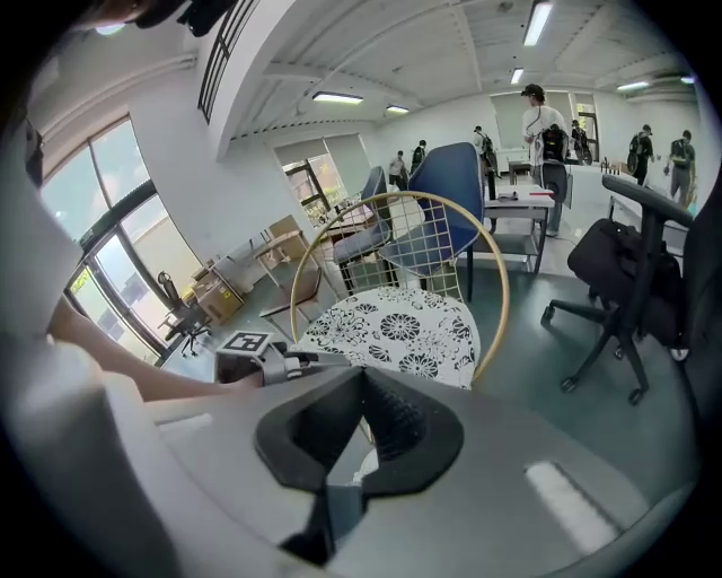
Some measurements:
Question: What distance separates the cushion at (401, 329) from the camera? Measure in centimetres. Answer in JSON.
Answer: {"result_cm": 41}

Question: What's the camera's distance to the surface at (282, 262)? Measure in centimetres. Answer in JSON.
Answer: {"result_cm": 312}

